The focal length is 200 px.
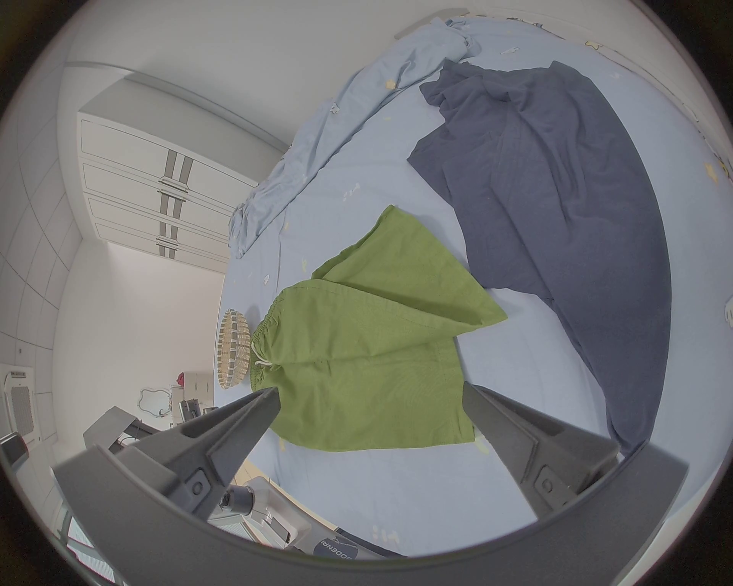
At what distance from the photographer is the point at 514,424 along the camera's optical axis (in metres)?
0.049

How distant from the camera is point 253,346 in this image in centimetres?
44.7

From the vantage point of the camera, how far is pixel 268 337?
420mm

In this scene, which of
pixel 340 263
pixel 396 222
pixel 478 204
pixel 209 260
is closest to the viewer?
pixel 478 204

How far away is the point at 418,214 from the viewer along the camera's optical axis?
280 mm

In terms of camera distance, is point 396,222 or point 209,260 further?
point 209,260

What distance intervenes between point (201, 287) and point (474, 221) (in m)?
3.300

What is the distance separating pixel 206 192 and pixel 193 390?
8.980 ft

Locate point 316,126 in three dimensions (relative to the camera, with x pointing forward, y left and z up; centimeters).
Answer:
(54.2, 16.8, 56.8)

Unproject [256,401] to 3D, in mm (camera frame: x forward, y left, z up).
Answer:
(71, 46, -46)

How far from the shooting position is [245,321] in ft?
1.953

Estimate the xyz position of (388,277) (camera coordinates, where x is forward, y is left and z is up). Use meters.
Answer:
(0.270, -0.031, 0.021)

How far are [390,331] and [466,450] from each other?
0.545ft

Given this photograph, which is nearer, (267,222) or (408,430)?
(408,430)

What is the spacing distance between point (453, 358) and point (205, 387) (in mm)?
3526

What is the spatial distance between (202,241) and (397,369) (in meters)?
2.131

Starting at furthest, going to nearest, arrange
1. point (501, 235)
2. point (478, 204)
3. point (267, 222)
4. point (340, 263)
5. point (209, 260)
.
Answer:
point (209, 260)
point (267, 222)
point (340, 263)
point (478, 204)
point (501, 235)

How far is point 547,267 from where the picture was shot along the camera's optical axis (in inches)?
5.75

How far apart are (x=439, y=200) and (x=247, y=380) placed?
2.412 feet

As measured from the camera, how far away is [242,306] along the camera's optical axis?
745 millimetres

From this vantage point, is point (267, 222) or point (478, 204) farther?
point (267, 222)

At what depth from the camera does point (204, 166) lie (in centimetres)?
88.4

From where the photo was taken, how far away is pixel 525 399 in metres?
0.145
